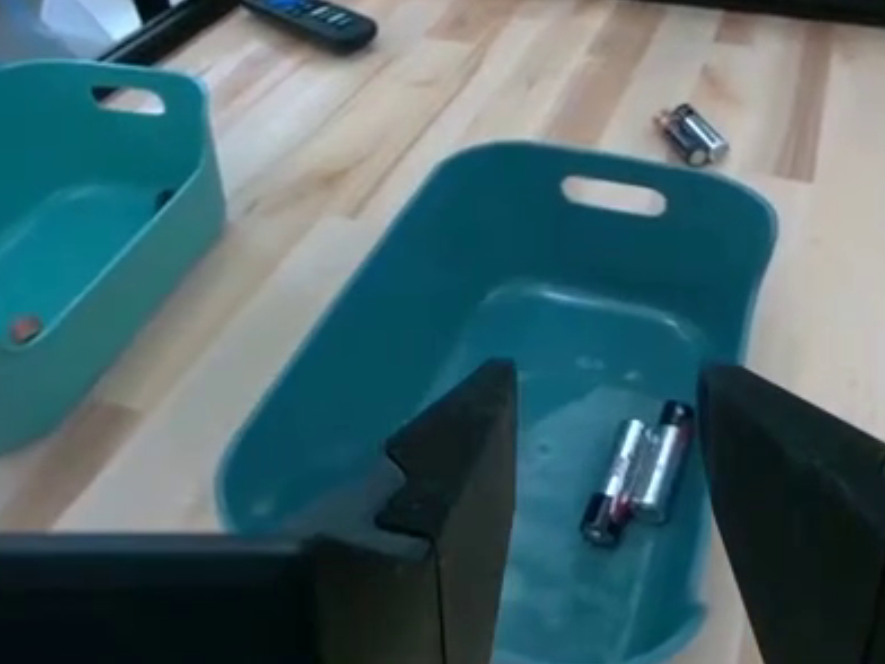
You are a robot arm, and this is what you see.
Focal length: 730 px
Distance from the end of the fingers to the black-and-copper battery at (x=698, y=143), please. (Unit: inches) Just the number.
14.0

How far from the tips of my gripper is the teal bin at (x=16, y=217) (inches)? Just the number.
17.2

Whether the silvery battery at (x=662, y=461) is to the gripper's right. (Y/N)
Y

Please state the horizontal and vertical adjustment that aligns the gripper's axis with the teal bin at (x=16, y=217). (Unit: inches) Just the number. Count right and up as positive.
-12.2, -2.2

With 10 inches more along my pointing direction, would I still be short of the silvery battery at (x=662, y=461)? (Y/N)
N

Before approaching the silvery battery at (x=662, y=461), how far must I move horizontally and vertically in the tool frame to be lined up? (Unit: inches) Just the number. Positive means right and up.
1.5, -4.3

